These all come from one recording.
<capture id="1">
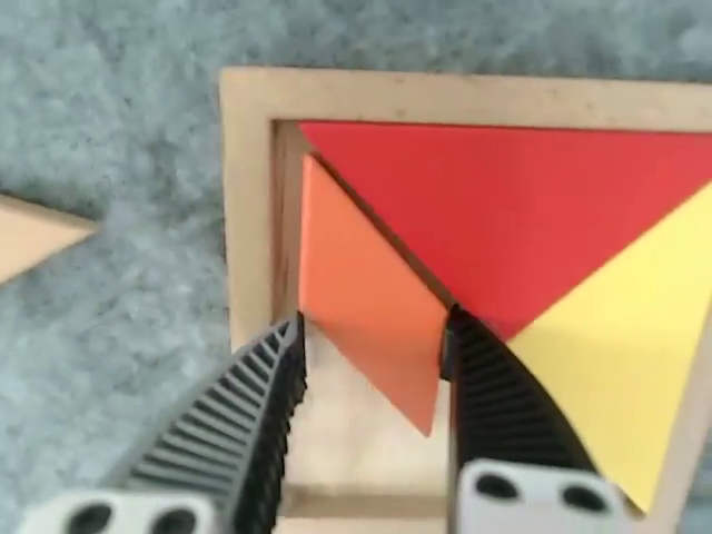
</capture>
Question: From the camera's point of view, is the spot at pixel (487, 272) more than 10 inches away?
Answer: no

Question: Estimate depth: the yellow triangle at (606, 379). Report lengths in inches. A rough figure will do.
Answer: 5 inches

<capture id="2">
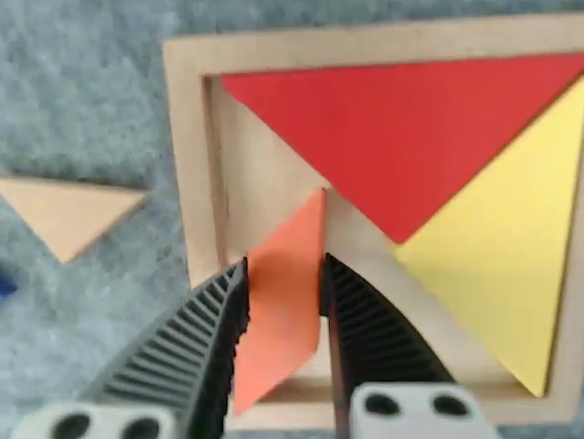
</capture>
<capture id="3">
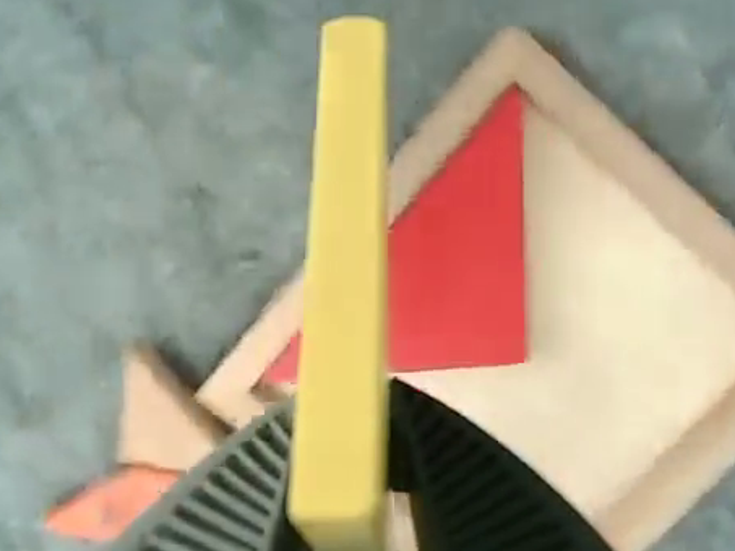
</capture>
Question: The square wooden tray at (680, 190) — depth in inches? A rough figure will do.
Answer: 7 inches

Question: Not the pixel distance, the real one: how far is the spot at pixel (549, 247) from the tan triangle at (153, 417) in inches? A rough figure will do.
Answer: 4 inches

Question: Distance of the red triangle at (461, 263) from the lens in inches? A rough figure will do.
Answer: 7 inches

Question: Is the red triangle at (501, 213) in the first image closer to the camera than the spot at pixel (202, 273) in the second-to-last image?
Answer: yes

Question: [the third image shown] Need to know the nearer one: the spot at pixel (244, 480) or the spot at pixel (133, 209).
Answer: the spot at pixel (244, 480)

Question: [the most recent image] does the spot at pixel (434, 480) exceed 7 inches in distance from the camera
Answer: no

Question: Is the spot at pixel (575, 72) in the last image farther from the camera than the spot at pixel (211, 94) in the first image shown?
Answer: yes

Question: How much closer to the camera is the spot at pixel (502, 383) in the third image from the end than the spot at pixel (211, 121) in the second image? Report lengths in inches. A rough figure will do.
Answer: 1 inch

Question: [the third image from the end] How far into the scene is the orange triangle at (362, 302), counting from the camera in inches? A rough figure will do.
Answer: 5 inches

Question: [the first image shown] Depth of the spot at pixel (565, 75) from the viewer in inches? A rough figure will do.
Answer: 4 inches

